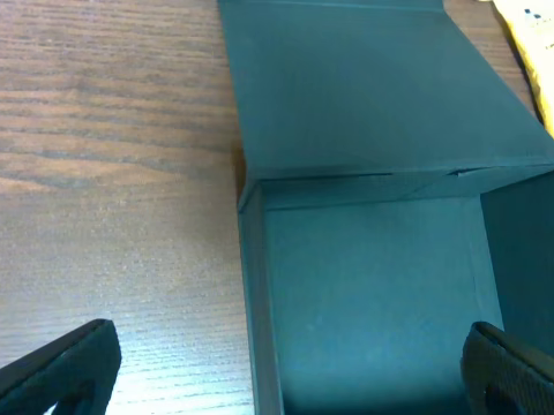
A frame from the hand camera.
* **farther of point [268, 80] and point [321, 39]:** point [321, 39]
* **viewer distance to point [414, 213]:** 29.0 cm
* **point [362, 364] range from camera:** 26.2 cm
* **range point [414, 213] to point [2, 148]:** 29.2 cm
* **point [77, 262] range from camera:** 24.2 cm
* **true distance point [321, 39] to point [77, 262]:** 23.4 cm
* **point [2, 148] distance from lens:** 24.6 cm
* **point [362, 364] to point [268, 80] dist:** 20.6 cm
